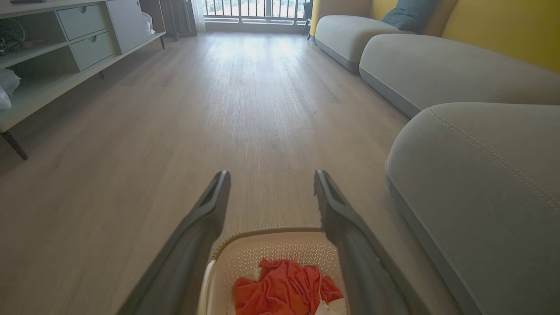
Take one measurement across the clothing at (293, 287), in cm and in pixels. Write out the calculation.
Physical size ~ 22.2 cm
Edge pixels: (233, 287), (336, 287)
Size in pixels = 336 - 233 = 103 px
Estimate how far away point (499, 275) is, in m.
0.34
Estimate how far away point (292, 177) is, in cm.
79.2
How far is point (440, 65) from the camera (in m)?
0.95
